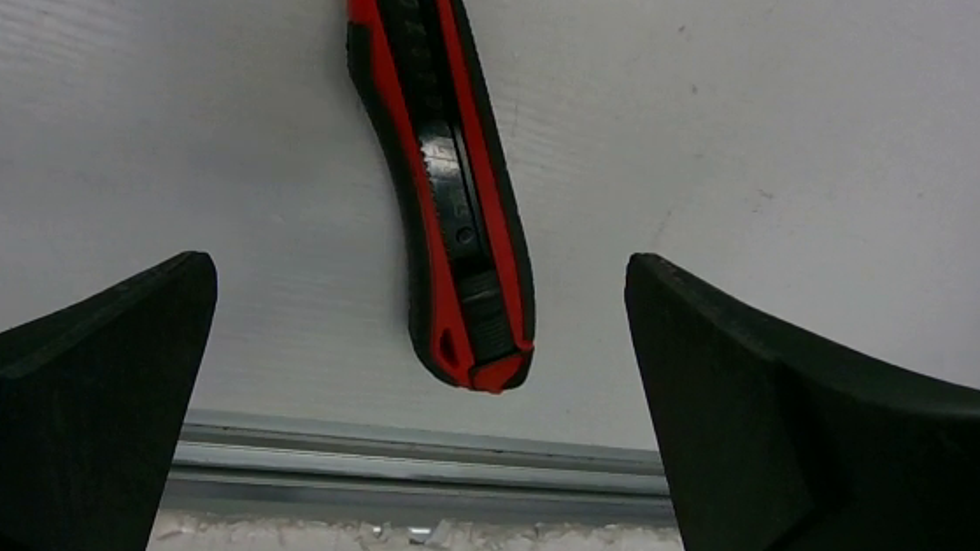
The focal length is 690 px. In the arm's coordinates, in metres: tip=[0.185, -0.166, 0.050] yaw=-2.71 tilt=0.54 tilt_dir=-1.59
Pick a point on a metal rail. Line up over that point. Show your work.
Metal rail: pixel (404, 462)
Where the gripper would land: (376, 176)
Error right in the image ≈ 0.005 m
Error up in the image ≈ -0.113 m
Image right, in the arm's axes = (cos(yaw), sin(yaw)) = (cos(-2.71), sin(-2.71)) = (-0.908, -0.418)
Image up, in the arm's axes = (-sin(yaw), cos(yaw)) = (0.418, -0.908)
Move = error right · image right + error up · image up = 0.005 · (-0.908, -0.418) + (-0.113) · (0.418, -0.908) = (-0.052, 0.101) m
New position = tip + move = (0.185, -0.166) + (-0.052, 0.101) = (0.133, -0.065) m
Distance to move = √((-0.052)² + 0.101²) = 0.114 m
Lined up before moving (within 0.02 m)? 0.114 ≥ 0.02, so no
